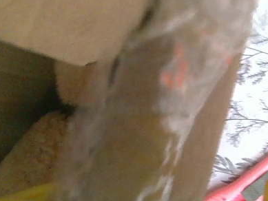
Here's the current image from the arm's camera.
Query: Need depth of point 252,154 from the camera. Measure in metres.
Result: I'd say 0.246 metres.
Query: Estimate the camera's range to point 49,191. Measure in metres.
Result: It's roughly 0.087 metres from the lens.
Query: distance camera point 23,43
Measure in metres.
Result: 0.103 metres.
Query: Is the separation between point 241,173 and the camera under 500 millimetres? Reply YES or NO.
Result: YES
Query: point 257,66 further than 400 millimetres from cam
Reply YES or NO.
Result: NO
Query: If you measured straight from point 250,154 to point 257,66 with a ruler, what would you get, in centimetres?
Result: I get 8.3 centimetres.
